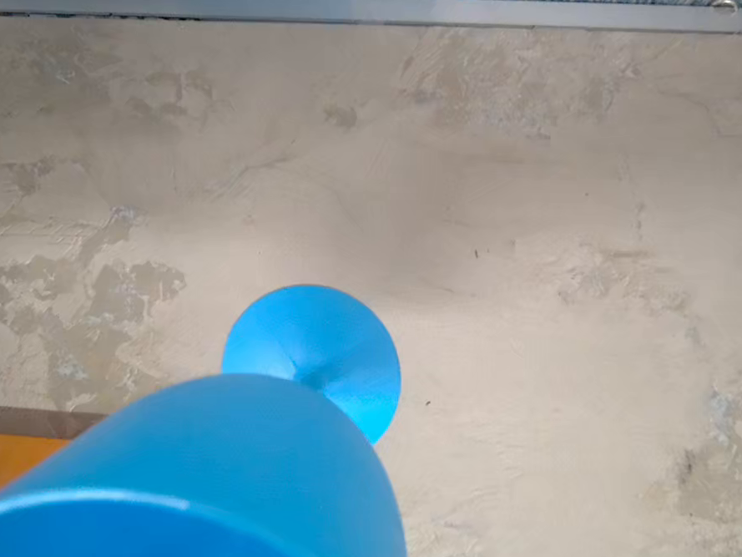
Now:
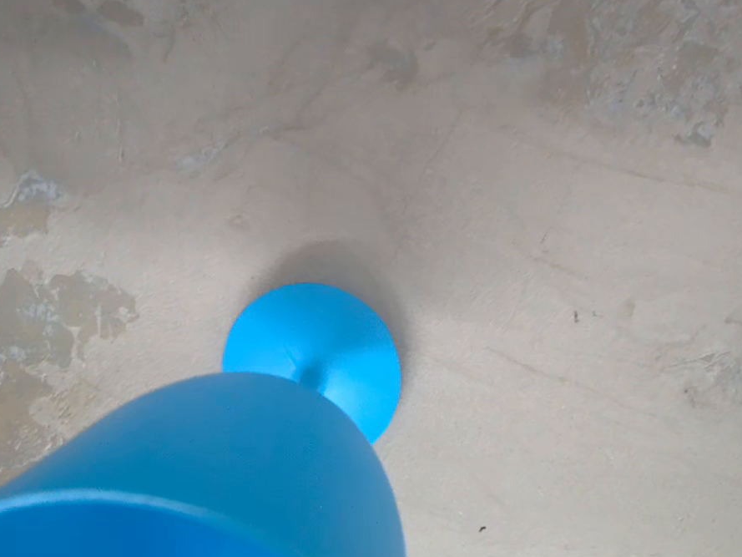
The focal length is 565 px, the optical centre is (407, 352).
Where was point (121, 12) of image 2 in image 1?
[174, 109]
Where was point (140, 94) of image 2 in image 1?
[186, 153]
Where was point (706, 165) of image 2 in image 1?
[550, 150]
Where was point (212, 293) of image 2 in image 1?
[233, 265]
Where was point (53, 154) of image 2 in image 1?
[132, 193]
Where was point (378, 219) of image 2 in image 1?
[338, 207]
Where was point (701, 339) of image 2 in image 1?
[564, 258]
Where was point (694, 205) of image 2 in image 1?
[545, 175]
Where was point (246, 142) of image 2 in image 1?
[252, 172]
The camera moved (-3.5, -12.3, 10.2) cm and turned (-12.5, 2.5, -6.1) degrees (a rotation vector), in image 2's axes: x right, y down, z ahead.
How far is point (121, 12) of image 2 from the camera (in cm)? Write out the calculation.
Same point in image 1: (174, 109)
Lens distortion: small, but non-square pixels can throw off triangulation
Depth by eye ≈ 24.3 cm
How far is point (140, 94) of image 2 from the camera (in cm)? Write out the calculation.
Same point in image 1: (186, 153)
Lens distortion: small, but non-square pixels can throw off triangulation
Depth by eye ≈ 24.4 cm
